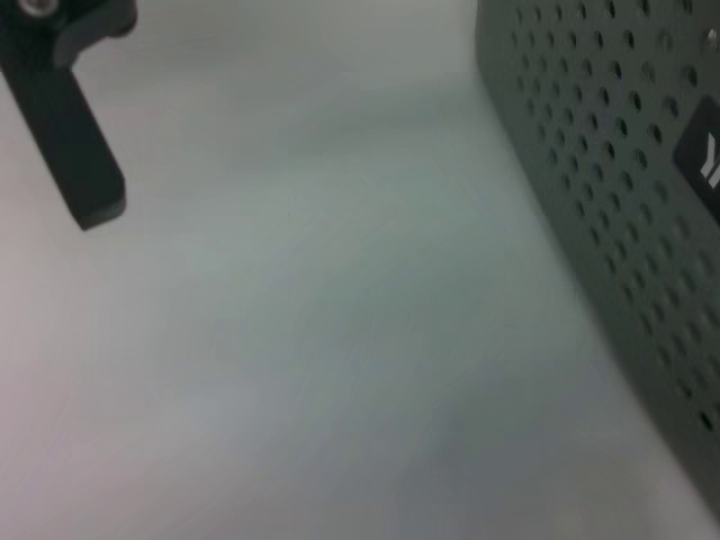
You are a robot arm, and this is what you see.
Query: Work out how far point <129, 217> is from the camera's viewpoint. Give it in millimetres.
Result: 269 mm
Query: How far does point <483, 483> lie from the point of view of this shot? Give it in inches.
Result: 8.5 in
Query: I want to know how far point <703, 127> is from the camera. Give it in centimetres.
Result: 13.9 cm
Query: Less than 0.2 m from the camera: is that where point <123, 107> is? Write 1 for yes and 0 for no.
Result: 0
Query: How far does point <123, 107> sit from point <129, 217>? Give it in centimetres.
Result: 5.5 cm
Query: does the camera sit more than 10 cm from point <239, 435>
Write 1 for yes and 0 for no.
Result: 1
